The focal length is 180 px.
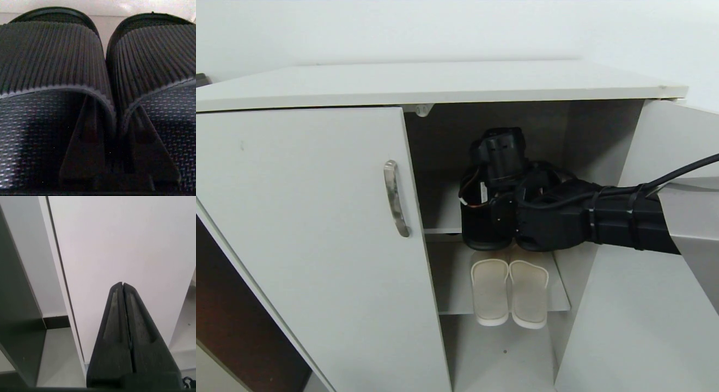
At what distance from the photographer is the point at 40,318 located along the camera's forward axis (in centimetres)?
70.5

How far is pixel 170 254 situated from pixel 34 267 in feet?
1.46

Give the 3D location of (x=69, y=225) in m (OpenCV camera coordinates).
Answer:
(-0.040, -0.098, 0.259)

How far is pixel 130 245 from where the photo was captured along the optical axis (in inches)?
11.12

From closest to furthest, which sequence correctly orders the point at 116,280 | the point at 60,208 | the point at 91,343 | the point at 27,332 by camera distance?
the point at 60,208 < the point at 116,280 < the point at 91,343 < the point at 27,332

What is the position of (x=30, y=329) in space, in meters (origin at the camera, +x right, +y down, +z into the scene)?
(-0.222, 0.117, 0.604)

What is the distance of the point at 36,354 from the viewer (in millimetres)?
627

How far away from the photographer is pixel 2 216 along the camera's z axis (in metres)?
0.48

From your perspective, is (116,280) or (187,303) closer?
(116,280)

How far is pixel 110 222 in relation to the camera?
259 mm

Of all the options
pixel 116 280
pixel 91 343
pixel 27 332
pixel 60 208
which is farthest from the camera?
pixel 27 332

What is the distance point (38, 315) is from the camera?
695mm

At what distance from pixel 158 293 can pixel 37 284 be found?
439 millimetres

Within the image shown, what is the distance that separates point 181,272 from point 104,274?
142 millimetres

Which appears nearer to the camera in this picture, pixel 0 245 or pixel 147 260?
pixel 147 260

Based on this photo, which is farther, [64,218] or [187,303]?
[187,303]

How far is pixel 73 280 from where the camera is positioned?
0.32 meters

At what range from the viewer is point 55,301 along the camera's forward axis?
0.69 meters

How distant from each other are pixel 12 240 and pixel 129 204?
405 millimetres

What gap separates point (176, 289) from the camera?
1.133 ft

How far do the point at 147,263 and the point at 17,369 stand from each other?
44.0 cm

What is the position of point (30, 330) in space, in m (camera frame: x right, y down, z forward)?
(-0.221, 0.119, 0.597)

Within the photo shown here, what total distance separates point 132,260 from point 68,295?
13.5 centimetres
